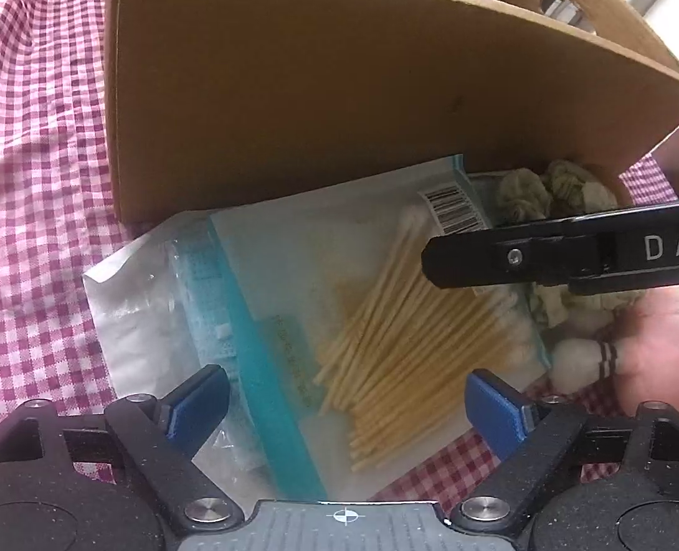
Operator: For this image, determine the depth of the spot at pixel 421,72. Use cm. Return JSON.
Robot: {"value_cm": 15.7}
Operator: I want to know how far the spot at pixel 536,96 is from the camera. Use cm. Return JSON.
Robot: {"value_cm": 19.3}
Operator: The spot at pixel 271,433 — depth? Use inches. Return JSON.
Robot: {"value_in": 6.0}
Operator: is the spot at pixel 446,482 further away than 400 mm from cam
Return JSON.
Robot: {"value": false}
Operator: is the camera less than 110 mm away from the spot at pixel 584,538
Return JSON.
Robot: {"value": true}
